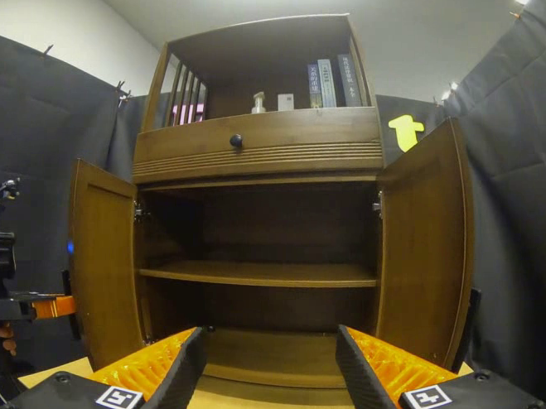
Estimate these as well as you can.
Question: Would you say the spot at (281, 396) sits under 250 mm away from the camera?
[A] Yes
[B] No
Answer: B

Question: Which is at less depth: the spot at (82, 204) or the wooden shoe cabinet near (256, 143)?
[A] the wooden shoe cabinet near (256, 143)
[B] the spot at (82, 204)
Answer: B

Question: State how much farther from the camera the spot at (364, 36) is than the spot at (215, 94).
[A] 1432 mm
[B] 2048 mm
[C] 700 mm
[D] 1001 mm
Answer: C

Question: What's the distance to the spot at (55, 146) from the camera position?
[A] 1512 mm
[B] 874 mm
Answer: B

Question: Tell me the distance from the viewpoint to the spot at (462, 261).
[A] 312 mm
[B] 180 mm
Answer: B

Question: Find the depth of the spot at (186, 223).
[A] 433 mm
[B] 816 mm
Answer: B

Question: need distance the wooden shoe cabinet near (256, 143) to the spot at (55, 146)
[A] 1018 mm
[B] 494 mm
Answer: A

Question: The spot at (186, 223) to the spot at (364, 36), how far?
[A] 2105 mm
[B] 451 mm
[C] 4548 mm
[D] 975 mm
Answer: A

